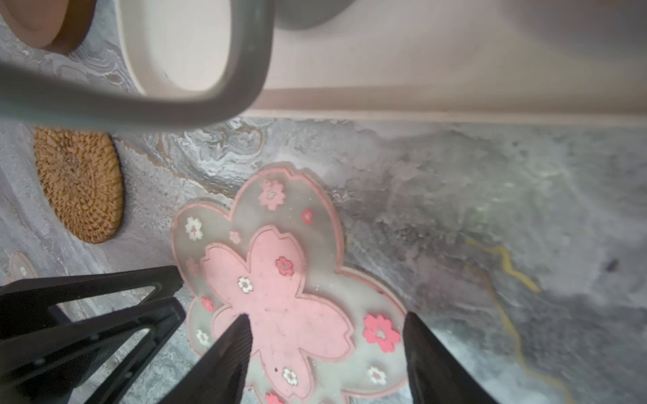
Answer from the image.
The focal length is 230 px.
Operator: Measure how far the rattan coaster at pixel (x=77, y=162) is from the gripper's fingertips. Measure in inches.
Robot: 8.4
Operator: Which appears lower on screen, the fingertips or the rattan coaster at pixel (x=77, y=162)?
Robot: the fingertips
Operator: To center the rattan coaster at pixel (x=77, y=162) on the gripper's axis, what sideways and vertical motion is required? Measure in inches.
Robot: left 7.2; up 1.3
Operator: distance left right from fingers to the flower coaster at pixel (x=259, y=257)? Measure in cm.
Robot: left 3.5
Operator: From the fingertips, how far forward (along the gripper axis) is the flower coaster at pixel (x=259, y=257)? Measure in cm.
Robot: 3.9
